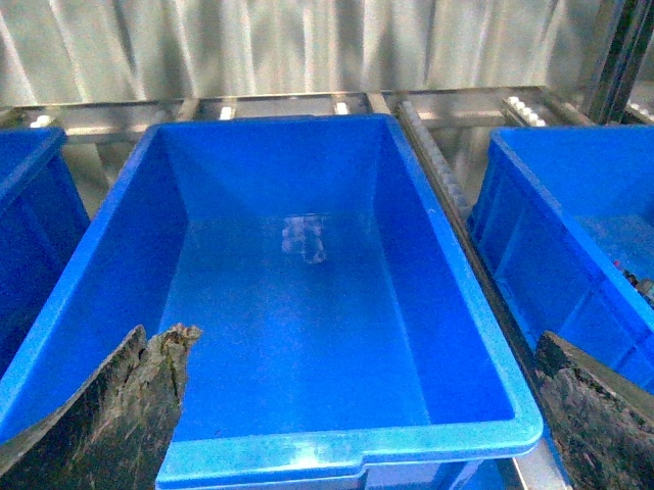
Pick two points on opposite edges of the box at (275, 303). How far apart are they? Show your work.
Physical size ≈ 35.9 cm
Edges: (41, 313), (483, 295)
Size in the image = √((483 − 41)² + (313 − 295)²) = 442 px
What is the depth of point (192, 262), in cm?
63.3
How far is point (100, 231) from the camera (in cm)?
40.3
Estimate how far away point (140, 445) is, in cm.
8.2
